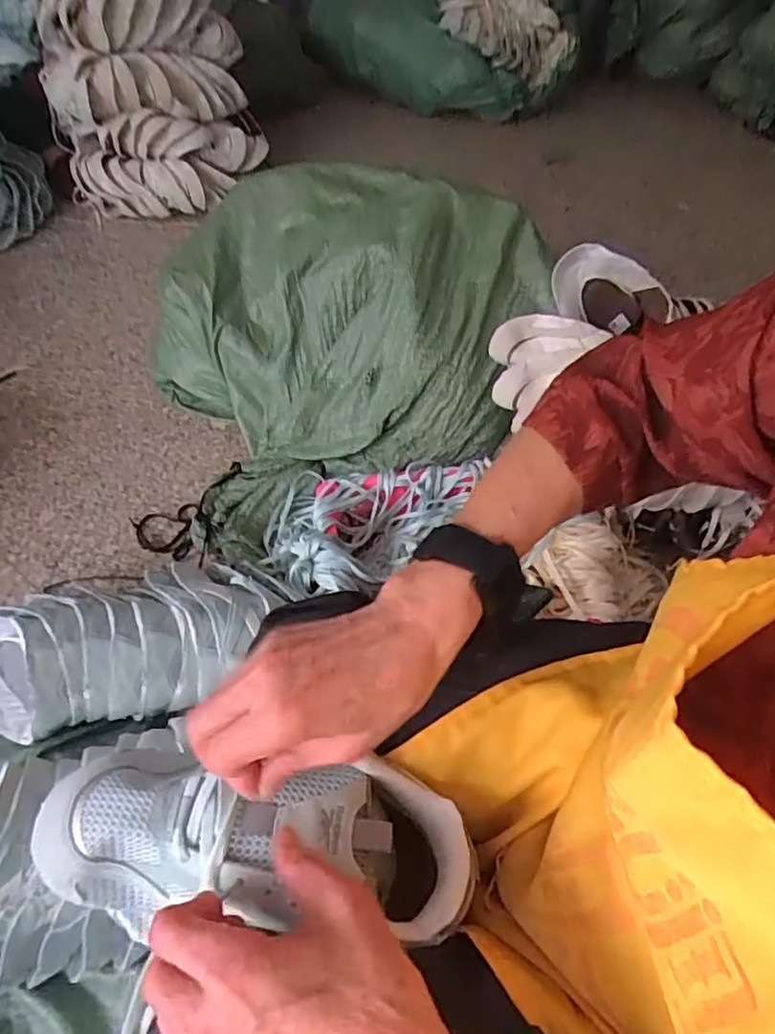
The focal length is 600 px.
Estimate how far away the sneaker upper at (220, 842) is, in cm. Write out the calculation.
Edge pixels: (30, 848), (473, 850)
Real span ~ 26.1 cm
Span in pixels = sqrt((473 - 30)**2 + (850 - 848)**2) = 443 px
Distance from the camera = focal length * real span / span in pixels = 600 * 26.1 / 443 = 35.3 cm
